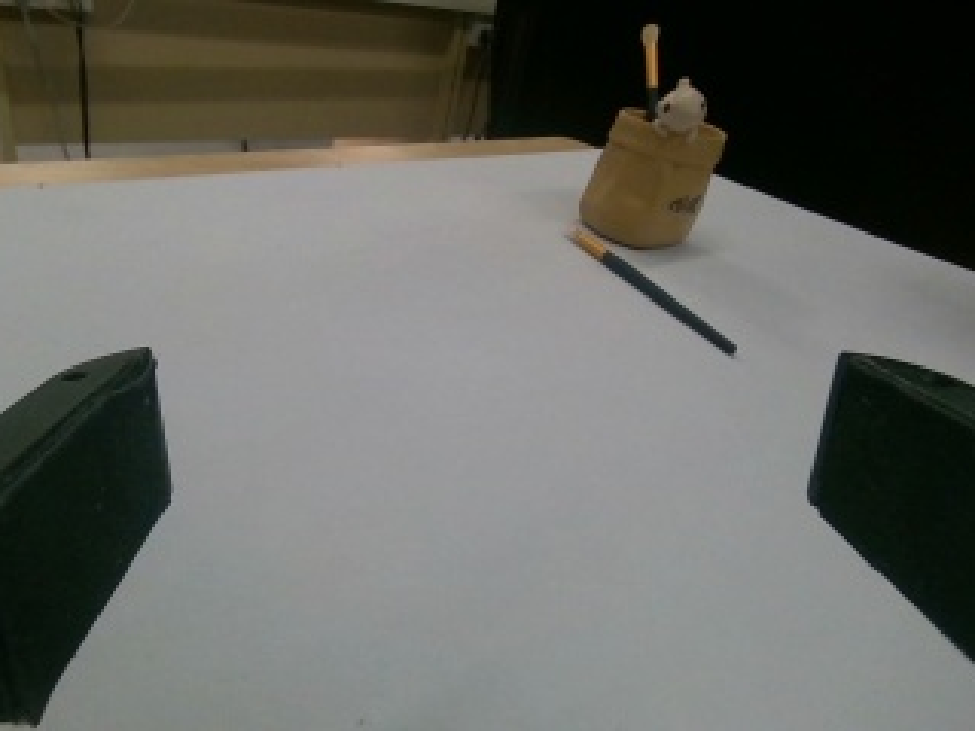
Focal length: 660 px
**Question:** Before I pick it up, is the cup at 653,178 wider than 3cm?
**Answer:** Yes

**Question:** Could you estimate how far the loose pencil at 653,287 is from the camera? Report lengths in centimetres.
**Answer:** About 37.6cm

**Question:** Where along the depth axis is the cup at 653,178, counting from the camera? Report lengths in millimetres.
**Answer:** About 419mm

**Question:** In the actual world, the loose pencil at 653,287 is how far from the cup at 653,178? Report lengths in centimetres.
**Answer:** About 8.8cm

